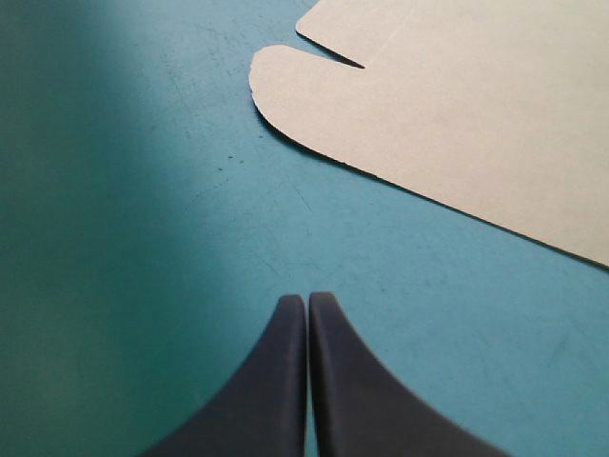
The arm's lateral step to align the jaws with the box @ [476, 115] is 12.7 cm right.
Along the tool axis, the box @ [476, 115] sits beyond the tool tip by 23.9 cm.
